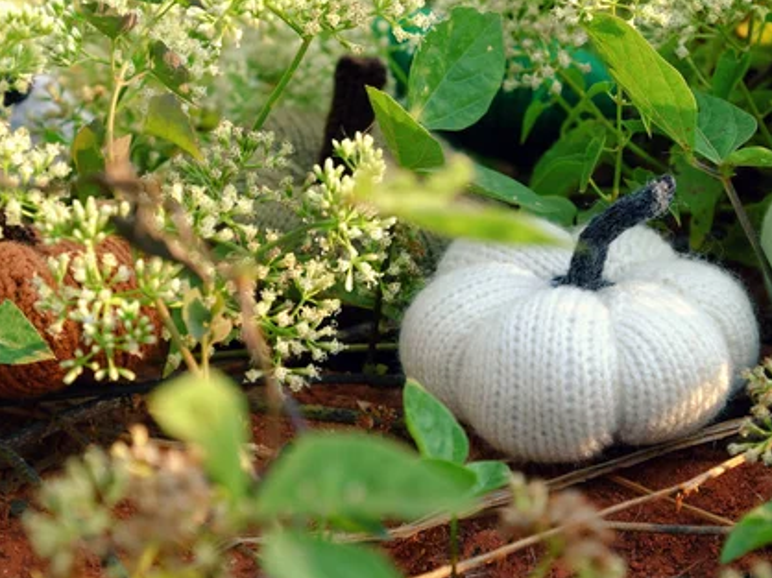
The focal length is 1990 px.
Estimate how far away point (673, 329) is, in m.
0.586
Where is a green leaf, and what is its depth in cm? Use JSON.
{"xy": [361, 481], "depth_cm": 41.6}
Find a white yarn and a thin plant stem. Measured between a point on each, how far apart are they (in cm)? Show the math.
White yarn: pixel (580, 344), depth ≈ 58.0 cm
Thin plant stem: pixel (754, 244), depth ≈ 62.7 cm
Gap in the image plane ≈ 6.4 cm
Depth gap = 62.7 - 58.0 = 4.7 cm
Straight-line distance = sqrt(gap in the image plane^2 + depth gap^2) = sqrt(6.4^2 + 4.7^2) = 7.9 cm
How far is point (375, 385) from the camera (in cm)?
64.9
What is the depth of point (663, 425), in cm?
58.6
